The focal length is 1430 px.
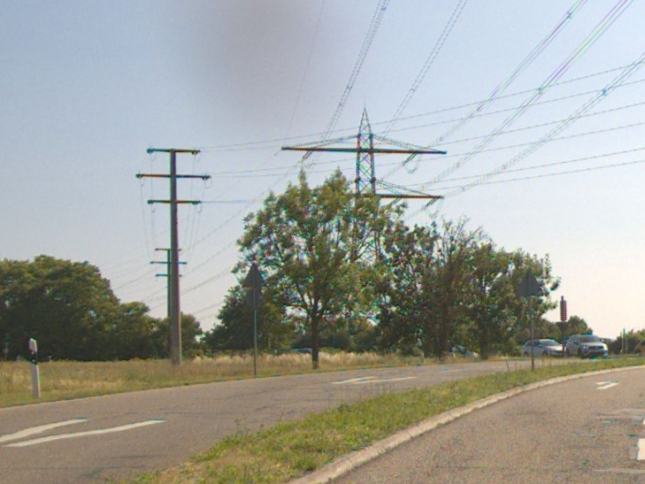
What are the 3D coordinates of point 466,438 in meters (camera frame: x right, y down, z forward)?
(1.94, 2.55, 19.28)

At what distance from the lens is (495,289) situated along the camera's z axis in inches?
2750

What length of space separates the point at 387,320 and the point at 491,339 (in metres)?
9.21

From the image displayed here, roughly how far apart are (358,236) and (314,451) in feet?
134

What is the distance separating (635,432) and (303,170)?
114ft

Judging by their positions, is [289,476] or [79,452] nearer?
[289,476]

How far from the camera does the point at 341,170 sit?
55.6 meters

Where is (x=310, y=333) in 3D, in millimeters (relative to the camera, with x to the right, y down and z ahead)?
(-439, 3282, 54605)

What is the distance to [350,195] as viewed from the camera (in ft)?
182

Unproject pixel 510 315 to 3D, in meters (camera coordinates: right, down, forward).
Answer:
(9.19, 3.39, 69.63)

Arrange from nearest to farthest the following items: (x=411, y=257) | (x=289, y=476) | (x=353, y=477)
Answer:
(x=289, y=476) → (x=353, y=477) → (x=411, y=257)

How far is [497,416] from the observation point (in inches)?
949

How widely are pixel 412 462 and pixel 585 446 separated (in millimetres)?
2955

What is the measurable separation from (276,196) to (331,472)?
130 feet

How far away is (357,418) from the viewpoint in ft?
67.4

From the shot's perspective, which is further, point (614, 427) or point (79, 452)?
point (614, 427)

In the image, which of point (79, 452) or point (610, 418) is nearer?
point (79, 452)

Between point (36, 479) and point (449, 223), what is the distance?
51.4 meters

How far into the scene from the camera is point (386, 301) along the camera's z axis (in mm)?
66233

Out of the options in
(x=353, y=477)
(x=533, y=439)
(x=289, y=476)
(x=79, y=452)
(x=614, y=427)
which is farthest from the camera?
(x=614, y=427)

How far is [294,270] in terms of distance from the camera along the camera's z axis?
171 ft

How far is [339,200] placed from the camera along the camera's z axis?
52.8 metres

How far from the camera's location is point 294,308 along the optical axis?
2162 inches
